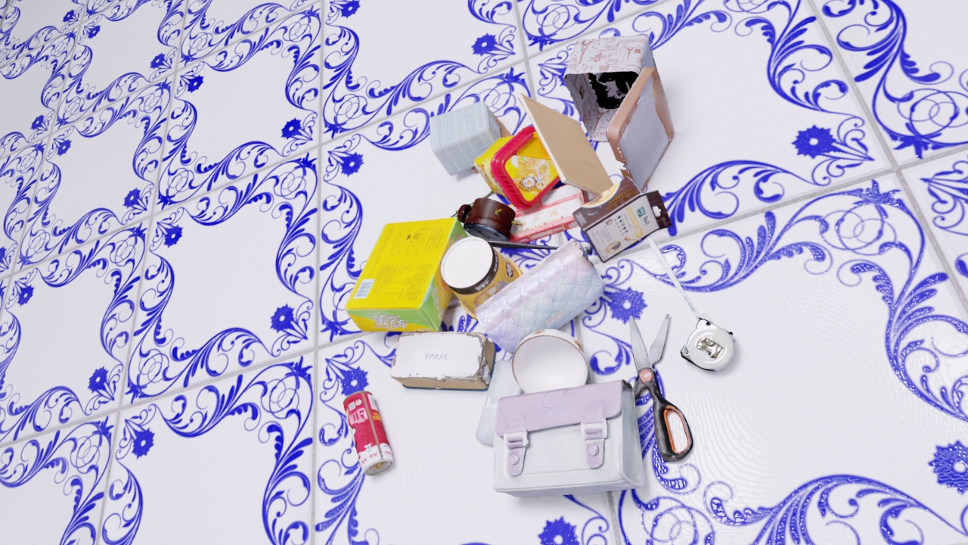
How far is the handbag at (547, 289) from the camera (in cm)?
106.7
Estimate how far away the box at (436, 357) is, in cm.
114.6
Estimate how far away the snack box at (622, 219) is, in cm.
108.1
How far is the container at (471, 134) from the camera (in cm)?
128.7
